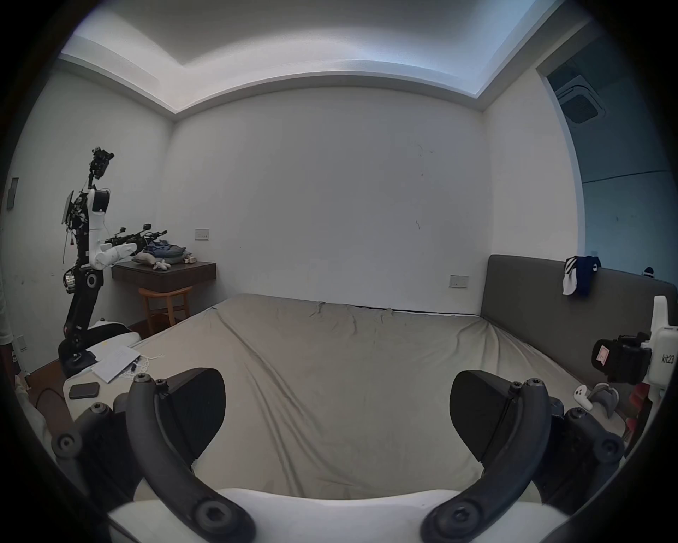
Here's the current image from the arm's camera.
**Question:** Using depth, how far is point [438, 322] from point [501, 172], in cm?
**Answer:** ~129.4 centimetres

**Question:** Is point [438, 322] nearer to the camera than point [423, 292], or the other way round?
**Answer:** That would be point [438, 322].

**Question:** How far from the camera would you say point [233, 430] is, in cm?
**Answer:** 35.2 centimetres.

